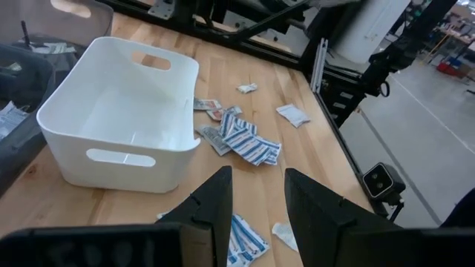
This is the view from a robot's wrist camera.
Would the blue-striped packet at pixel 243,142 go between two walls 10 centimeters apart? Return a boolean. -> true
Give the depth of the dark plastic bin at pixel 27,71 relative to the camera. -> 25.0 centimeters
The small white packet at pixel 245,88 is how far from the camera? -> 51.1 centimeters
